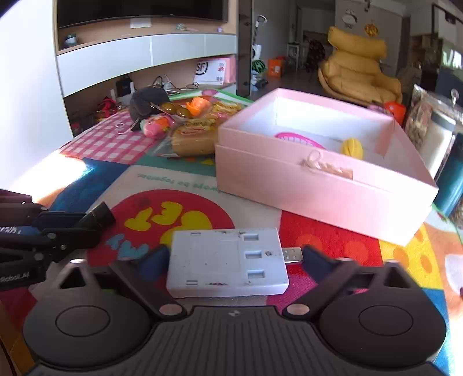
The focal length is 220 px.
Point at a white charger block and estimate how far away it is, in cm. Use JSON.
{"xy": [226, 260], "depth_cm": 11.9}
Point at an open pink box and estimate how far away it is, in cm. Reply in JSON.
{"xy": [304, 188], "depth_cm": 16.9}
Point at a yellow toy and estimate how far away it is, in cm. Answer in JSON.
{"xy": [352, 147], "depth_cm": 23.9}
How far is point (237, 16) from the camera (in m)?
1.507
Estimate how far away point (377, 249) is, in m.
0.155
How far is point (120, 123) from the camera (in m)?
0.361
